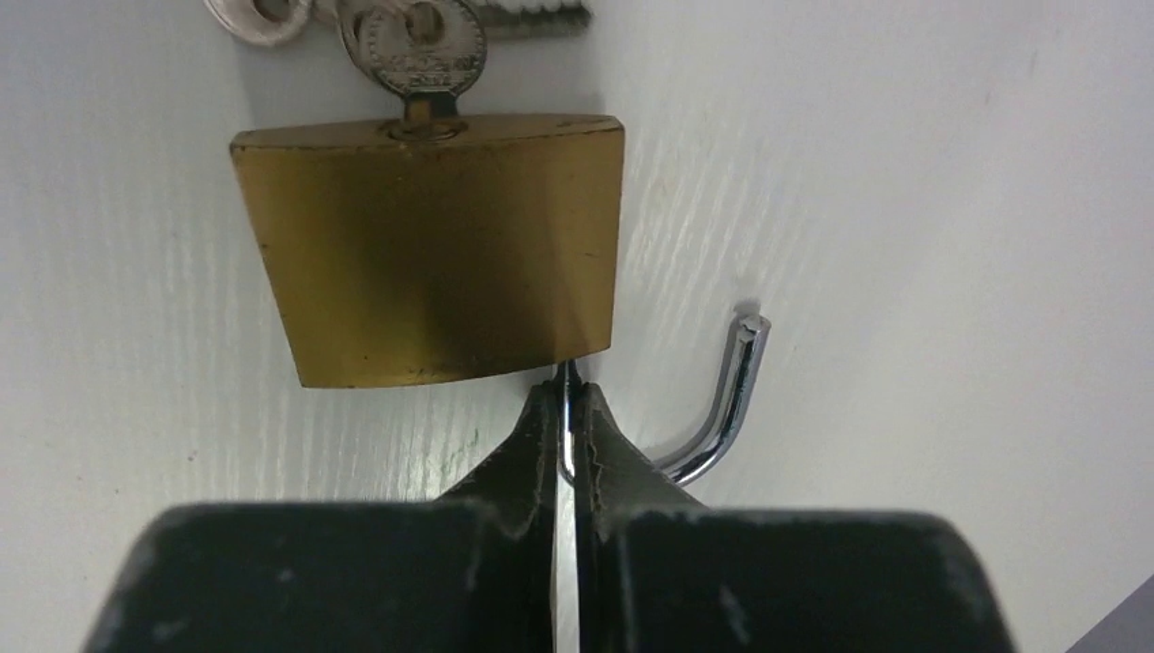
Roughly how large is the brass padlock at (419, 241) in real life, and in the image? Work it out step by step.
Physical size ≈ 6.6 cm
Edge pixels: (271, 281), (621, 188)
Apparent size = √((621 − 271)² + (281 − 188)²) = 362 px
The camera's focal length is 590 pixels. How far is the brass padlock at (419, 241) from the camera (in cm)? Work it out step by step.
Distance = focal length × physical size / apparent size = 590 × 6.6 / 362 = 10.8 cm
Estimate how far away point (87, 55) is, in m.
0.10
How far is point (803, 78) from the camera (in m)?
0.12
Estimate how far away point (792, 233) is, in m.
0.14
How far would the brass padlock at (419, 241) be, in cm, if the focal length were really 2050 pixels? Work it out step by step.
Distance = focal length × physical size / apparent size = 2050 × 6.6 / 362 = 37.4 cm
